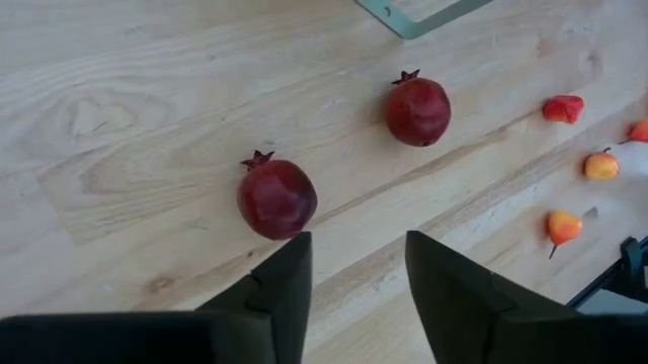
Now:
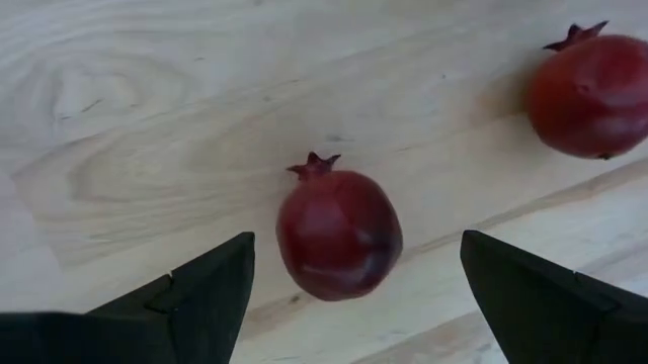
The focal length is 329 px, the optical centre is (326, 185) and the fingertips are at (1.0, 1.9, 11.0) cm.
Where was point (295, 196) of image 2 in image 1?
[248, 177]
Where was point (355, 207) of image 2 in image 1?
[288, 179]
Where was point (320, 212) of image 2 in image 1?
[267, 182]
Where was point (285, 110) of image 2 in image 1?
[234, 126]
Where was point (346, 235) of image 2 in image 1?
[285, 195]
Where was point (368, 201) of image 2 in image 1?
[295, 176]
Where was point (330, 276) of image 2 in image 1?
[276, 221]
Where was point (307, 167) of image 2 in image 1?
[253, 160]
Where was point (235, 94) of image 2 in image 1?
[200, 116]
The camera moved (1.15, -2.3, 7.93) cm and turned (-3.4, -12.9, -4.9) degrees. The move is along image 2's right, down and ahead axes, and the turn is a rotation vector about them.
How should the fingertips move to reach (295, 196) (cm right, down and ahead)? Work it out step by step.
In image 1: (248, 177)
Lens distortion: small
Corrected for the turn = (248, 177) rotated by (3.4, 12.9, 4.9) degrees = (325, 154)
Disparity in y = 154 - 196 = -42 px
Pixels from centre = 154 - 185 = -31 px
Depth = (focal length * move down - pixels from centre * move ahead) / disparity = (329 * (-2.3) - (-31) * 7.93) / (-42) = (-756.7 - (-245.83)) / (-42) = -510.87 / (-42) = 12.2 cm
Right of the camera = (x - centre x) * depth / focal length = (295 - 326) * 12.2 / 329 = -1.1 cm
Down from the camera = (y - centre y) * depth / focal length = (196 - 185) * 12.2 / 329 = 0.4 cm
From the fingertips = (right, down, depth) - fingertips = (-1.1, 0.4, 12.2) - (1.0, 1.9, 11.0) = (-2.1, -1.5, 1.2) cm
Between the fingers? no
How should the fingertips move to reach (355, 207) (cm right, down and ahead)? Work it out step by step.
In image 1: (288, 179)
Lens distortion: small
Corrected for the turn = (288, 179) rotated by (3.4, 12.9, 4.9) degrees = (364, 159)
Disparity in y = 159 - 207 = -48 px
Pixels from centre = 159 - 185 = -26 px
Depth = (focal length * move down - pixels from centre * move ahead) / disparity = (329 * (-2.3) - (-26) * 7.93) / (-48) = (-756.7 - (-206.18)) / (-48) = -550.52 / (-48) = 11.5 cm
Right of the camera = (x - centre x) * depth / focal length = (355 - 326) * 11.5 / 329 = 1.0 cm
Down from the camera = (y - centre y) * depth / focal length = (207 - 185) * 11.5 / 329 = 0.8 cm
From the fingertips = (right, down, depth) - fingertips = (1.0, 0.8, 11.5) - (1.0, 1.9, 11.0) = (0.0, -1.1, 0.5) cm
Between the fingers? maybe
